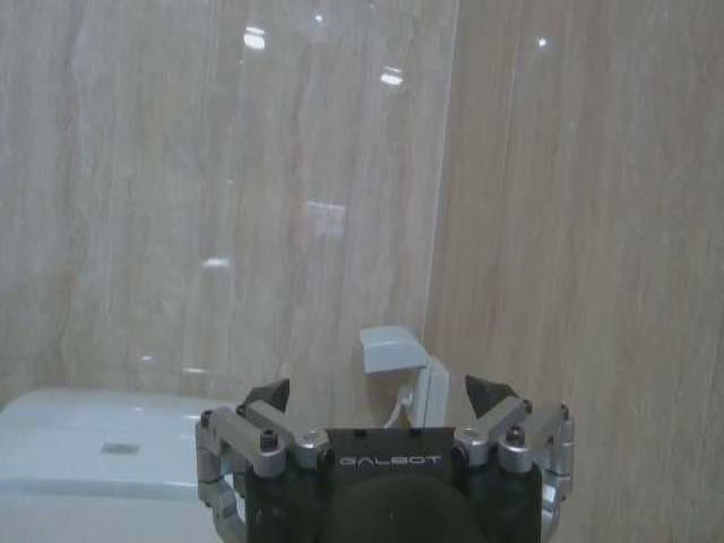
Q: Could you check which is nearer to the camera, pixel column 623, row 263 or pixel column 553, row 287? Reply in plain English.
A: Of pixel column 623, row 263 and pixel column 553, row 287, the one in front from the camera's view is pixel column 623, row 263.
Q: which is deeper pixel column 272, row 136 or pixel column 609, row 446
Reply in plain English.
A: From the camera's viewpoint, the farther of pixel column 272, row 136 and pixel column 609, row 446 is pixel column 272, row 136.
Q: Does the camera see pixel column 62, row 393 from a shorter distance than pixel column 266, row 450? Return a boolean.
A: false
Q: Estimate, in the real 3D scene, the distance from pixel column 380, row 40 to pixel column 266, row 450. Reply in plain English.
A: Going straight from pixel column 380, row 40 to pixel column 266, row 450 covers 684 mm.
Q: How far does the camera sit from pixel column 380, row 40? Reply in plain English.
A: Looking through the camera, pixel column 380, row 40 is about 692 mm away.
